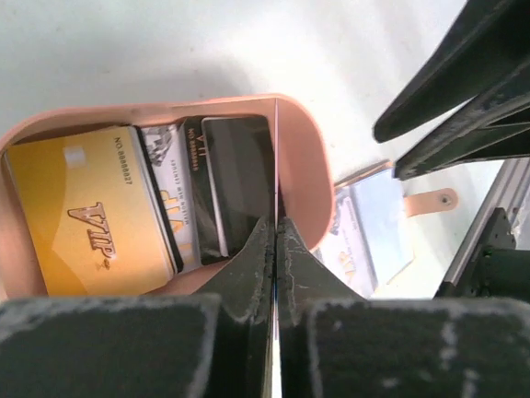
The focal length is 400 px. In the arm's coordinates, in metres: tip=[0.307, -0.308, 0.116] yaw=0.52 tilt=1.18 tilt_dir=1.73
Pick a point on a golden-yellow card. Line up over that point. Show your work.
Golden-yellow card: pixel (86, 209)
Spot straight below the gripper: (170, 231)
Offset right in the image ≈ -0.044 m
Offset up in the image ≈ 0.010 m
Image right, in the arm's axes = (cos(yaw), sin(yaw)) = (cos(0.52), sin(0.52)) = (0.868, 0.497)
Image up, in the arm's axes = (-sin(yaw), cos(yaw)) = (-0.497, 0.868)
Move = offset right * image right + offset up * image up = -0.044 * (0.868, 0.497) + 0.010 * (-0.497, 0.868) = (-0.043, -0.013) m
Target = tip + move = (0.307, -0.308) + (-0.043, -0.013) = (0.264, -0.321) m
Distance to move = sqrt((-0.043)^2 + (-0.013)^2) = 0.045 m
Lined up already (within 0.02 m)? 0.045 >= 0.02, so no
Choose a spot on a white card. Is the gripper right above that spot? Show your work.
White card: pixel (165, 186)
Spot straight below the gripper: (170, 231)
Offset right in the image ≈ -0.002 m
Offset up in the image ≈ 0.025 m
Image right, in the arm's axes = (cos(yaw), sin(yaw)) = (cos(0.52), sin(0.52)) = (0.868, 0.497)
Image up, in the arm's axes = (-sin(yaw), cos(yaw)) = (-0.497, 0.868)
Move = offset right * image right + offset up * image up = -0.002 * (0.868, 0.497) + 0.025 * (-0.497, 0.868) = (-0.014, 0.021) m
Target = tip + move = (0.307, -0.308) + (-0.014, 0.021) = (0.293, -0.287) m
Distance to move = sqrt((-0.014)^2 + 0.021^2) = 0.025 m
Lined up (within 0.02 m)? 0.025 >= 0.02, so no
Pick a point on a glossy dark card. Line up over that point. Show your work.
Glossy dark card: pixel (239, 177)
Spot straight below the gripper: (170, 231)
Offset right in the image ≈ 0.045 m
Offset up in the image ≈ 0.035 m
Image right, in the arm's axes = (cos(yaw), sin(yaw)) = (cos(0.52), sin(0.52)) = (0.868, 0.497)
Image up, in the arm's axes = (-sin(yaw), cos(yaw)) = (-0.497, 0.868)
Move = offset right * image right + offset up * image up = 0.045 * (0.868, 0.497) + 0.035 * (-0.497, 0.868) = (0.022, 0.053) m
Target = tip + move = (0.307, -0.308) + (0.022, 0.053) = (0.329, -0.255) m
Distance to move = sqrt(0.022^2 + 0.053^2) = 0.057 m
Lined up already (within 0.02 m)? 0.057 >= 0.02, so no
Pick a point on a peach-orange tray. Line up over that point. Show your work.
Peach-orange tray: pixel (307, 177)
Spot straight below the gripper: (170, 231)
Offset right in the image ≈ 0.094 m
Offset up in the image ≈ 0.038 m
Image right, in the arm's axes = (cos(yaw), sin(yaw)) = (cos(0.52), sin(0.52)) = (0.868, 0.497)
Image up, in the arm's axes = (-sin(yaw), cos(yaw)) = (-0.497, 0.868)
Move = offset right * image right + offset up * image up = 0.094 * (0.868, 0.497) + 0.038 * (-0.497, 0.868) = (0.063, 0.080) m
Target = tip + move = (0.307, -0.308) + (0.063, 0.080) = (0.370, -0.228) m
Distance to move = sqrt(0.063^2 + 0.080^2) = 0.102 m
Lined up already (within 0.02 m)? 0.102 >= 0.02, so no
